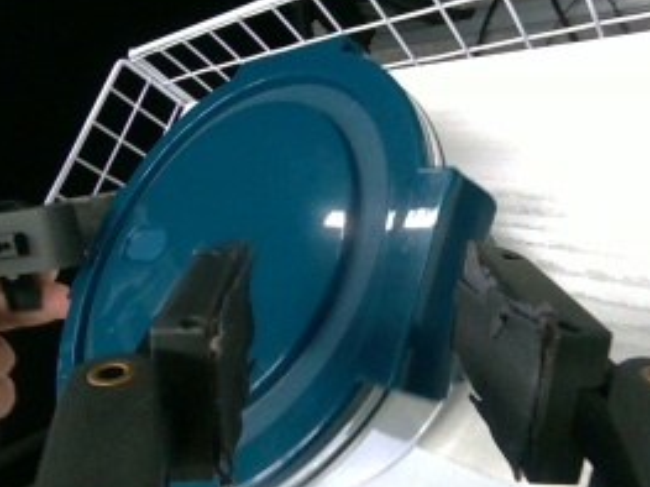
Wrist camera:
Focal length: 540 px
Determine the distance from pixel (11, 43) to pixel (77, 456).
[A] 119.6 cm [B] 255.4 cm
[A]
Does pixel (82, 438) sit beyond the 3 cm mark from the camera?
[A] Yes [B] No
[A]
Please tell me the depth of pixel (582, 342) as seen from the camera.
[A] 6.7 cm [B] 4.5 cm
[A]
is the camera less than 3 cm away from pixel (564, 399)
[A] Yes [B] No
[B]
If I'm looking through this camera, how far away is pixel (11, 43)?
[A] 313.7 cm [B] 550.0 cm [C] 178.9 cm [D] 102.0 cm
[D]
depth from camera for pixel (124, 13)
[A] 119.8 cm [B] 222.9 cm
[A]
